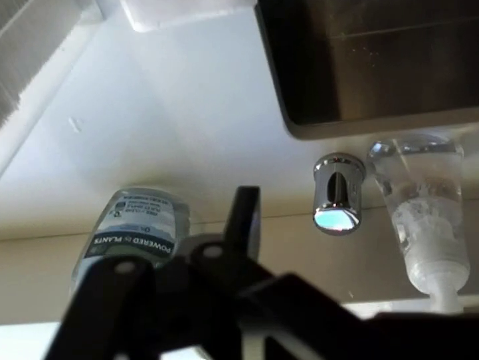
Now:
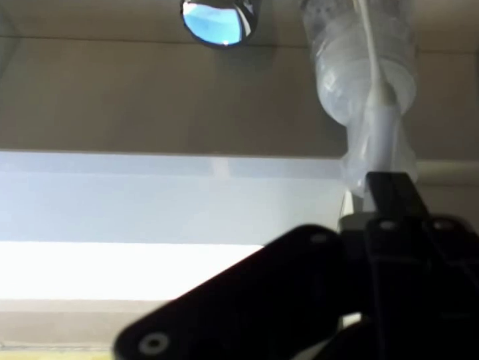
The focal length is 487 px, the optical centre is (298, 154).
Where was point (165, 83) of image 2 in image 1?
[301, 248]
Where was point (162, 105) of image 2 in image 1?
[303, 266]
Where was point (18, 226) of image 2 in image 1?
hidden
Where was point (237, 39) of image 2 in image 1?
[350, 226]
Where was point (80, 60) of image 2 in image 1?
hidden
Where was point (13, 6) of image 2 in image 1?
[200, 207]
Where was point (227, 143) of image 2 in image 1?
[350, 292]
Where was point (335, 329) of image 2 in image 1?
on the gripper
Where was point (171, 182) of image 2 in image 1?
hidden
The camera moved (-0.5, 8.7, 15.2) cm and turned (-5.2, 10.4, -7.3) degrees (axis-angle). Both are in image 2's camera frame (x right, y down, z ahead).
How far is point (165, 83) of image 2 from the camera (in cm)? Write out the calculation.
In image 1: (301, 248)
Lens distortion: small
With the camera's turn undone = (301, 248) rotated by (5.2, -10.4, 7.3) degrees = (203, 198)
Shift in y = 198 - 83 = 115 px
Pixels from centre = 198 - 154 = 44 px
Depth = (focal length · move down - pixels from centre · move ahead) / shift = (487 · 8.7 - 44 · 15.2) / 115 = (4236.9 - 668.8) / 115 = 3568.1 / 115 = 31.0 cm
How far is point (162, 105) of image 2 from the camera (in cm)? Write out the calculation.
In image 1: (303, 266)
Lens distortion: small
With the camera's turn undone = (303, 266) rotated by (5.2, -10.4, 7.3) degrees = (203, 216)
Shift in y = 216 - 105 = 111 px
Pixels from centre = 216 - 154 = 62 px
Depth = (focal length · move down - pixels from centre · move ahead) / shift = (487 · 8.7 - 62 · 15.2) / 111 = (4236.9 - 942.4) / 111 = 3294.5 / 111 = 29.7 cm
